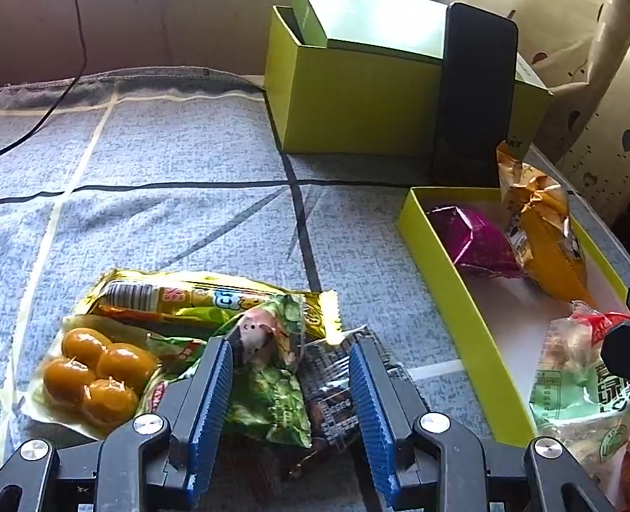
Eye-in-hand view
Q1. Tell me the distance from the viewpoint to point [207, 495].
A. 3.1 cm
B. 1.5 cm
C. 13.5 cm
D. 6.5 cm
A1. C

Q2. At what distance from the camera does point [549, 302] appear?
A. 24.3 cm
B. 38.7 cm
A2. A

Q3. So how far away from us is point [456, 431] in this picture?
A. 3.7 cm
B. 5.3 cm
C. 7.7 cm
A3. C

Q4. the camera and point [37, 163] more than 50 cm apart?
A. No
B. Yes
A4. A

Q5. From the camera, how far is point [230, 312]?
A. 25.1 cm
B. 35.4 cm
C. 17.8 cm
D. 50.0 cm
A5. C

